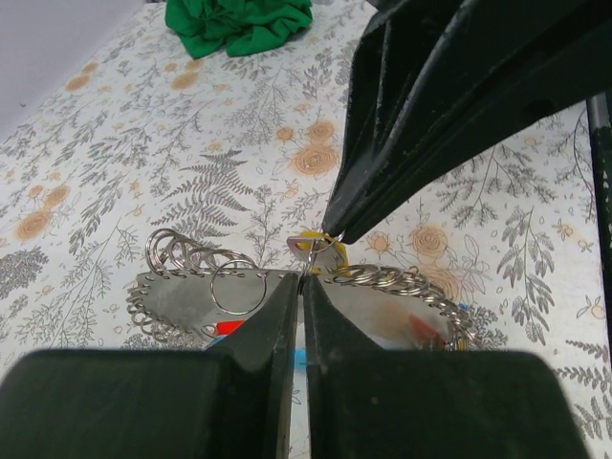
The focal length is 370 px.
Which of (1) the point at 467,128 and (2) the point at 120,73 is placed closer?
(1) the point at 467,128

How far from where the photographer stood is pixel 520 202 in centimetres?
29.1

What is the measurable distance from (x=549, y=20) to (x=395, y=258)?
21.4cm

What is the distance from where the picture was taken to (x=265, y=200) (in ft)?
1.143

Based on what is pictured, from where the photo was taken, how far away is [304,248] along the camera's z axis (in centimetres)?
15.7

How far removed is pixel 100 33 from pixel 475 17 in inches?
30.27

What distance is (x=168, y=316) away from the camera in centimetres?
19.8

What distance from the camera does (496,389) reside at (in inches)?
1.28

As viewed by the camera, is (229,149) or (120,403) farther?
(229,149)

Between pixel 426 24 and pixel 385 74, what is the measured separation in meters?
0.020

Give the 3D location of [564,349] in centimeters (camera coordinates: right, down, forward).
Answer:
(15.7, 7.1, 22.5)

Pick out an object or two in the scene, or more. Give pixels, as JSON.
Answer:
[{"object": "yellow cap", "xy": [344, 254]}]

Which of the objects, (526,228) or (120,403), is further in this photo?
(526,228)

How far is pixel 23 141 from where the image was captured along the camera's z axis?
506mm

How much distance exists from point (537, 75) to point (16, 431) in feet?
0.389

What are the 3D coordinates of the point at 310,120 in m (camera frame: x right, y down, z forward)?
(0.002, -0.123, 0.402)

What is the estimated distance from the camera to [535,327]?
0.775 feet

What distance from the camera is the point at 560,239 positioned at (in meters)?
0.267
